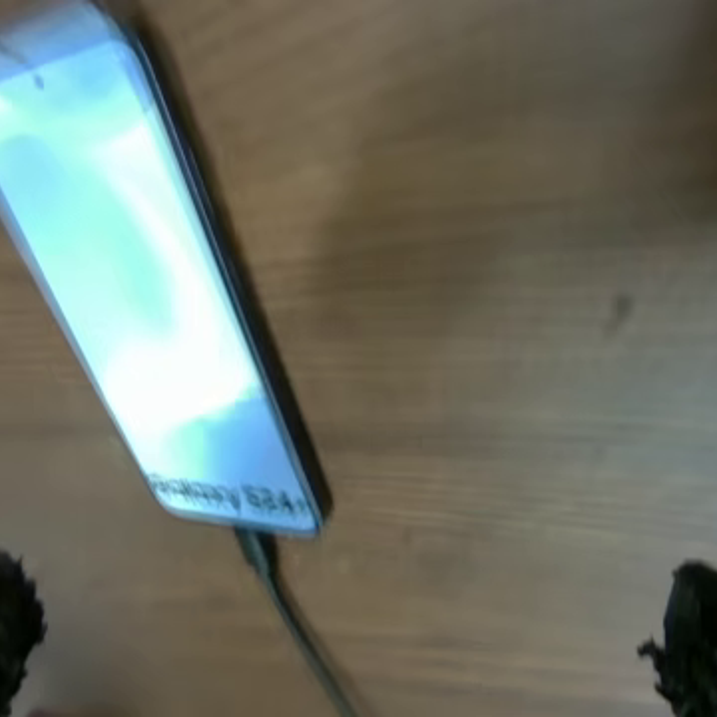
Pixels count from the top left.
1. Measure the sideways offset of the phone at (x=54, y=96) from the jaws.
left by 0.076 meters
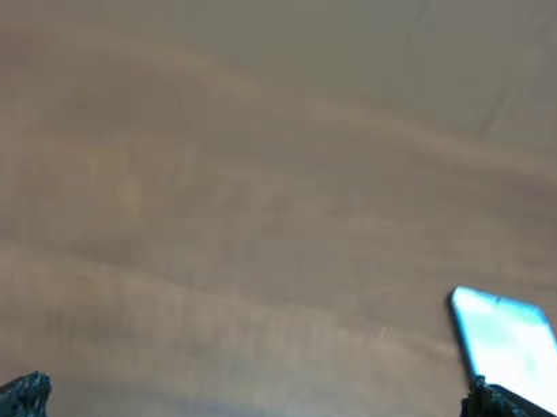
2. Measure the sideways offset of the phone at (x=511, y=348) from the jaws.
right by 0.165 meters
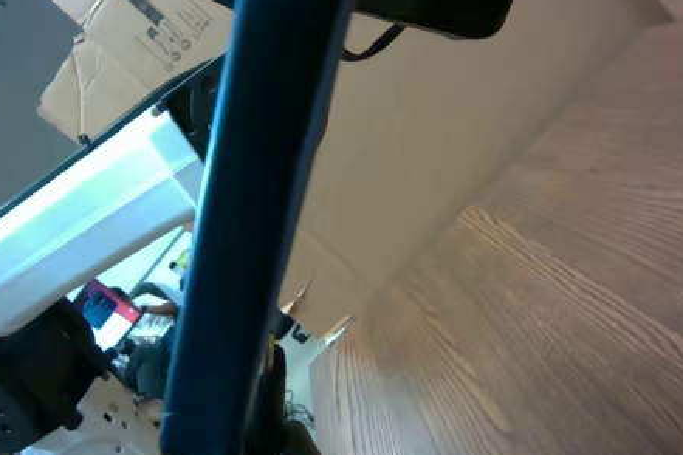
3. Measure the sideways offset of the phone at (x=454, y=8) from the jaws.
right by 0.047 meters
